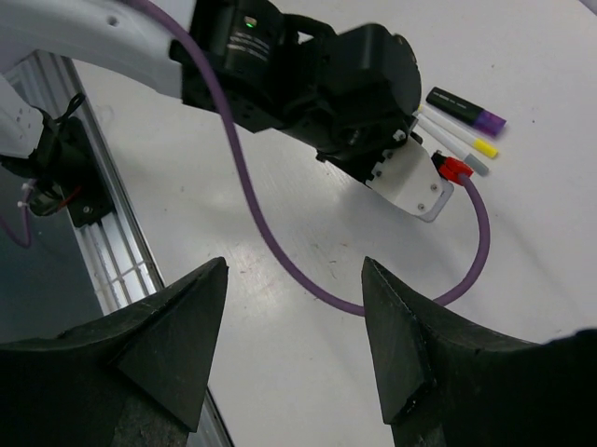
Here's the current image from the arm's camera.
From the viewpoint of this photo, pixel column 506, row 170 is 46.3 centimetres away.
The distance separating pixel column 35, row 19 and pixel column 506, row 170 is roughly 48.8 centimetres.
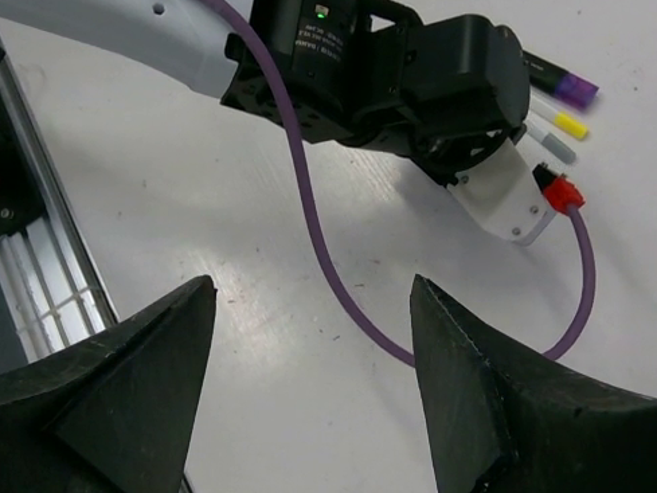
From the viewpoint of this photo, pixel column 493, row 210 is 37.1 centimetres away.
The distance separating pixel column 628, row 233 and pixel column 30, row 263 is roughly 59.2 centimetres.
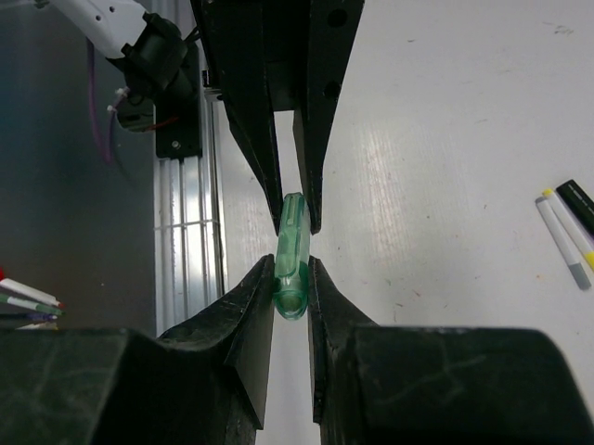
From the viewpoint of this photo, pixel column 512, row 286 is 45.6 centimetres away.
The distance separating pixel column 473, row 301 and pixel column 169, row 133 is roughly 48.9 centimetres.
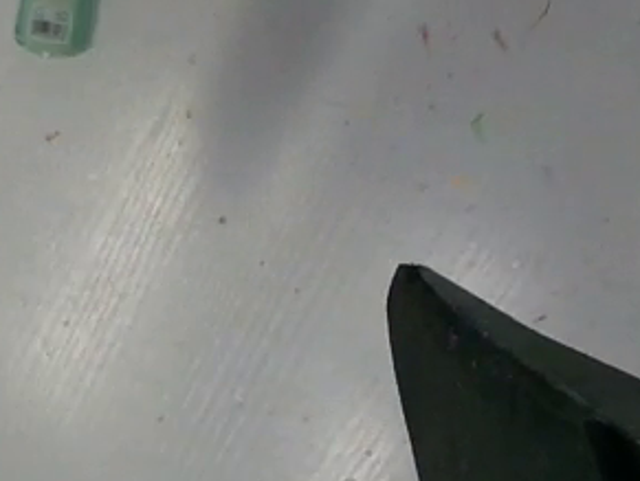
From the viewpoint of this photo, pixel column 117, row 45 is 32.4 centimetres away.
The distance separating pixel column 619, row 233 and pixel column 34, row 168 is roughly 22.6 centimetres.
